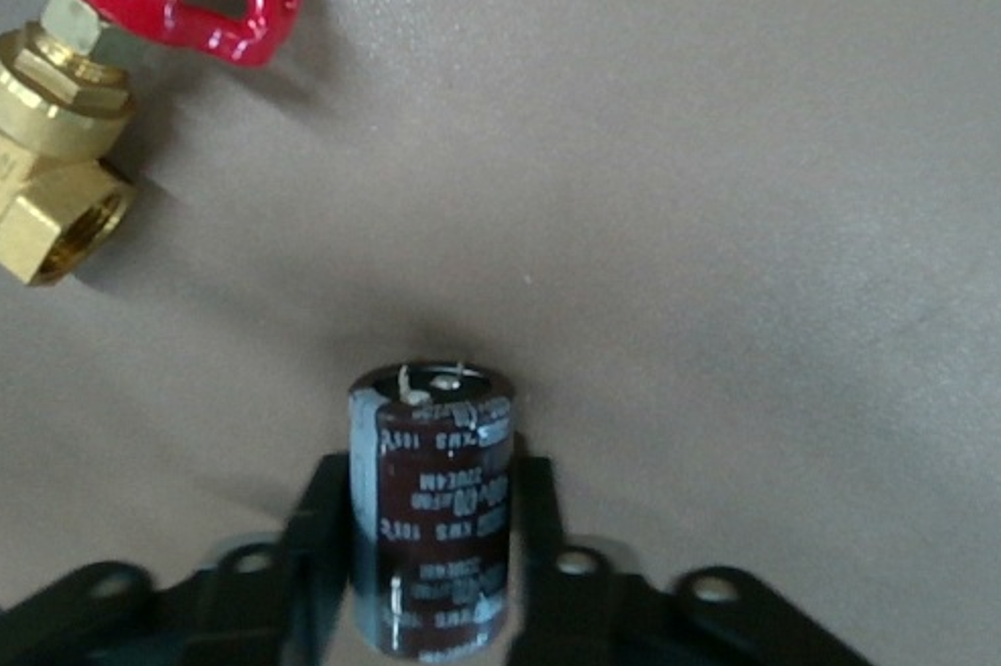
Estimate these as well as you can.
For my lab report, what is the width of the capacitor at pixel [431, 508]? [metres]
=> About 0.028 m.
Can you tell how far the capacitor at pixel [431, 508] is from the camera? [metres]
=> About 0.132 m.
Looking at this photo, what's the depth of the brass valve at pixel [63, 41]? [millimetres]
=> It's roughly 122 mm from the lens.
